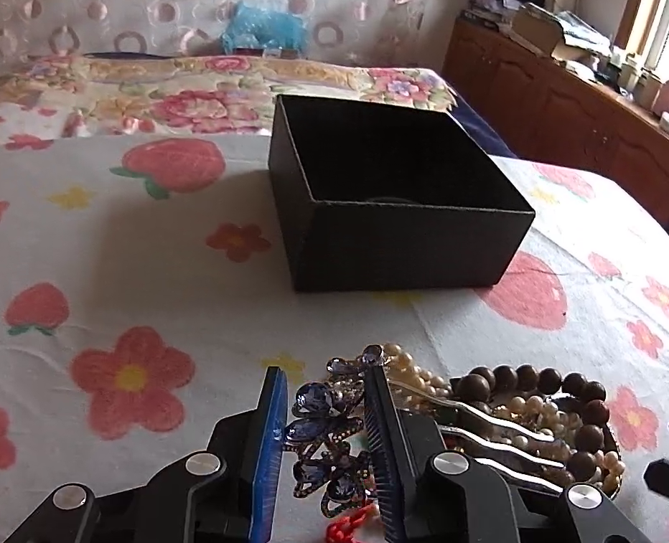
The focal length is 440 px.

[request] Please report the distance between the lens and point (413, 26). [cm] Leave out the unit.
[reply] 194.7
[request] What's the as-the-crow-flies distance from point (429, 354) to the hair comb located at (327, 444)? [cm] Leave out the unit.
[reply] 10.6
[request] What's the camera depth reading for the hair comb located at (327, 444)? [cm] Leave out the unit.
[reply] 11.6
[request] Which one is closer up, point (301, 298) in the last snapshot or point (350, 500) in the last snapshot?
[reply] point (350, 500) in the last snapshot
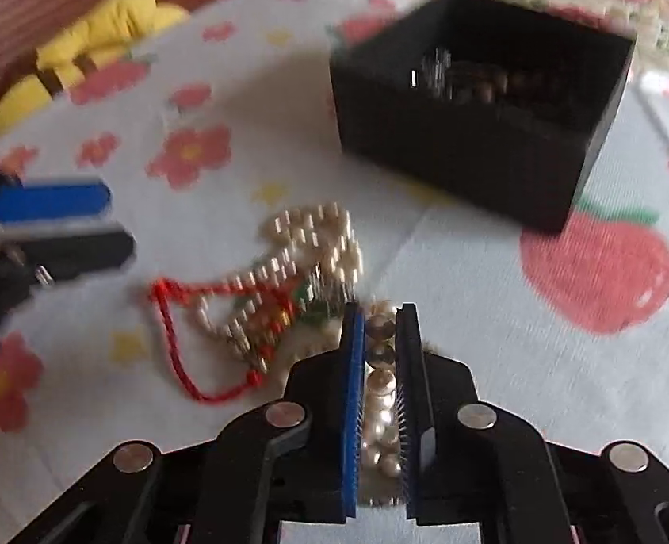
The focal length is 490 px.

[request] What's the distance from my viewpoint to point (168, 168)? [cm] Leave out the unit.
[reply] 26.9
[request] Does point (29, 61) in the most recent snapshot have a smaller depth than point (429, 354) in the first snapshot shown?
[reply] No.
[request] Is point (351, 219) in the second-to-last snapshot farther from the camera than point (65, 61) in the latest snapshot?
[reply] No.
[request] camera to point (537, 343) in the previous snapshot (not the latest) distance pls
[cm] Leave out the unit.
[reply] 23.0
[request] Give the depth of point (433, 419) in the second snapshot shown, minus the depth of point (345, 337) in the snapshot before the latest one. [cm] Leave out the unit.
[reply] -12.7
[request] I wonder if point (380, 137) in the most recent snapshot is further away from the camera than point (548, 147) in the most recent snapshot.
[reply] Yes.
